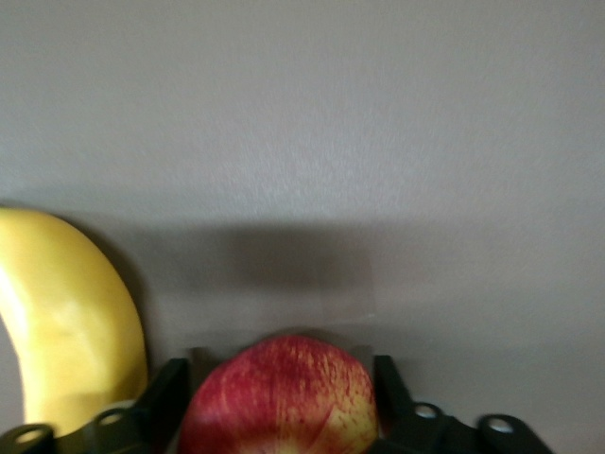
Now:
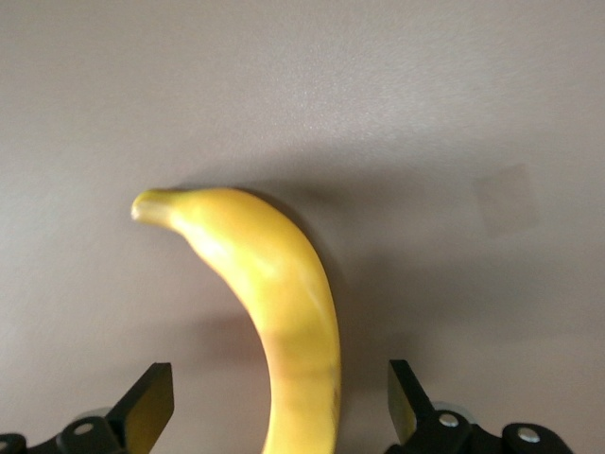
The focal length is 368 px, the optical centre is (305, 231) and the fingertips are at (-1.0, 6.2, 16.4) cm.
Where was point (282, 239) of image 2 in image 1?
[79, 281]
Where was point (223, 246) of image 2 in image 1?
[7, 272]
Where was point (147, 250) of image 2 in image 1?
out of view
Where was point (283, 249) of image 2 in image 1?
[76, 292]
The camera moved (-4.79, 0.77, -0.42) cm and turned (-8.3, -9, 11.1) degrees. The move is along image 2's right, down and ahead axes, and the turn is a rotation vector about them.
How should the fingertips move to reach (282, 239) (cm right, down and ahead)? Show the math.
Same point in image 1: (79, 281)
Lens distortion: small
Corrected for the turn = (79, 281) rotated by (8.3, 9, -11.1) degrees = (162, 259)
Disparity in x = 162 - 282 = -120 px
Pixels from centre = 162 - 305 = -143 px
Depth = (focal length * move right - pixels from centre * move ahead) / disparity = (368 * (-4.79) - (-143) * (-0.42)) / (-120) = (-1762.72 - 60.06) / (-120) = -1822.78 / (-120) = 15.2 cm
Right of the camera = (x - centre x) * depth / focal length = (282 - 305) * 15.2 / 368 = -0.9 cm
Down from the camera = (y - centre y) * depth / focal length = (239 - 231) * 15.2 / 368 = 0.3 cm
From the fingertips = (right, down, depth) - fingertips = (-0.9, 0.3, 15.2) - (-1.0, 6.2, 16.4) = (0.1, -5.9, -1.2) cm
If I closed now, would that point be between the fingertips? no
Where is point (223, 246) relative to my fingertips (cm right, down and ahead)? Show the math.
Same point in image 1: (7, 272)
Lens distortion: small
Corrected for the turn = (7, 272) rotated by (8.3, 9, -11.1) degrees = (102, 262)
Disparity in x = 102 - 223 = -121 px
Pixels from centre = 102 - 305 = -203 px
Depth = (focal length * move right - pixels from centre * move ahead) / disparity = (368 * (-4.79) - (-203) * (-0.42)) / (-121) = (-1762.72 - 85.26) / (-121) = -1847.98 / (-121) = 15.3 cm
Right of the camera = (x - centre x) * depth / focal length = (223 - 305) * 15.3 / 368 = -3.4 cm
Down from the camera = (y - centre y) * depth / focal length = (246 - 231) * 15.3 / 368 = 0.6 cm
From the fingertips = (right, down, depth) - fingertips = (-3.4, 0.6, 15.3) - (-1.0, 6.2, 16.4) = (-2.4, -5.6, -1.1) cm
If I closed now, would that point be between the fingertips? no
